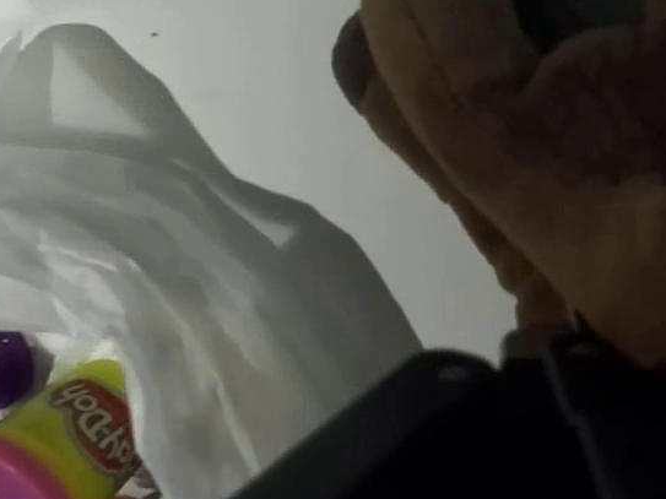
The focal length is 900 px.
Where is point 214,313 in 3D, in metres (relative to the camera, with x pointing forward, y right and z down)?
(0.220, -0.027, 0.015)

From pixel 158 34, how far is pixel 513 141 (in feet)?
0.48

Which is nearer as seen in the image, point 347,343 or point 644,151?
point 644,151

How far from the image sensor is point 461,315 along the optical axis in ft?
0.85

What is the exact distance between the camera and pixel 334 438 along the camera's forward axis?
0.360ft

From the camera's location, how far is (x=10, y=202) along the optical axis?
0.752 feet

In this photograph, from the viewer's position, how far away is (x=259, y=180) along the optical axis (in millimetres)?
267

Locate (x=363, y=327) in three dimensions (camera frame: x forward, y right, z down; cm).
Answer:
(25.2, 0.9, 2.1)

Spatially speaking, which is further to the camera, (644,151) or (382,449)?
(644,151)

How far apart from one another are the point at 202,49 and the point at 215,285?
7.1 centimetres

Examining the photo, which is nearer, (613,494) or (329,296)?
(613,494)

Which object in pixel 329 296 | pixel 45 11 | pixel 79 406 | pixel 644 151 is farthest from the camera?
pixel 79 406

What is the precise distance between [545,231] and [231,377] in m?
0.10

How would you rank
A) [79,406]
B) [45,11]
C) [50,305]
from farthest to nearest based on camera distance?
[79,406]
[45,11]
[50,305]

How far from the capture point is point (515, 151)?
13.9 centimetres

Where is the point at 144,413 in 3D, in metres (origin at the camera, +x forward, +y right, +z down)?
(0.210, -0.040, 0.035)

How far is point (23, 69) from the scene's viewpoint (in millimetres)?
248

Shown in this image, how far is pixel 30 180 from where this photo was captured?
232mm

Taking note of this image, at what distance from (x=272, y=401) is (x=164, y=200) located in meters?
0.06

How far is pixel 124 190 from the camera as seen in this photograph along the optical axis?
0.24 meters

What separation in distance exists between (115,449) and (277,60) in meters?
0.13

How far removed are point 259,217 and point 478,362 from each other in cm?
14.4

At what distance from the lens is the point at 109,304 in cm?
21.6
